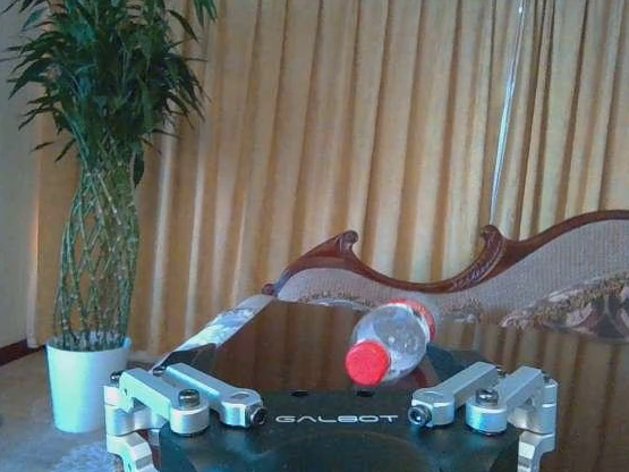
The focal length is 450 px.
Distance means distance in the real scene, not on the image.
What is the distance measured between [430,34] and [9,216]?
2393 millimetres

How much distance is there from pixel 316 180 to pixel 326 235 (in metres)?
0.300

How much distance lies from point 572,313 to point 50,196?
261.6 centimetres

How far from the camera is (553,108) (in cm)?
229.6

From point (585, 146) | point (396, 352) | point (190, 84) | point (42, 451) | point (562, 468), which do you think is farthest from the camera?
point (585, 146)

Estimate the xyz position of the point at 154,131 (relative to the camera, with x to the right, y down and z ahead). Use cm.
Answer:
(-68.2, -44.7, 189.1)

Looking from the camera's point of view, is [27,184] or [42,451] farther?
[27,184]

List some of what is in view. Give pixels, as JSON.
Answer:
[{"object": "bottle", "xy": [389, 340]}]

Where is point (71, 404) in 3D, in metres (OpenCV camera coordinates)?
(-0.968, 0.672, 1.718)

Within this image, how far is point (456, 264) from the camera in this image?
2309mm

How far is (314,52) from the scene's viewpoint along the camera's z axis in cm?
236.8

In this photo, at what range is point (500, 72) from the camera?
2.287 m

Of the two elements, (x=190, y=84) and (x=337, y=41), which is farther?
(x=337, y=41)

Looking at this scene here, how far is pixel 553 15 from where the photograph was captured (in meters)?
2.288

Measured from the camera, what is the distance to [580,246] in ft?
5.726

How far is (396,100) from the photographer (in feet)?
7.656

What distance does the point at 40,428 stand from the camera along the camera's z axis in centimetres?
173.5

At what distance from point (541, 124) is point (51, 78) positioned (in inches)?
89.50
